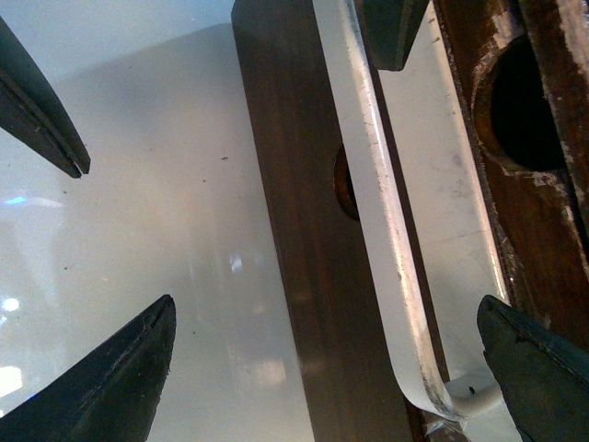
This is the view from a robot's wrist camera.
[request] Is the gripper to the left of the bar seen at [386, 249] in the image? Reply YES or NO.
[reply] YES
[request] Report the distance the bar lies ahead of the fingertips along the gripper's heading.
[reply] about 1.7 centimeters
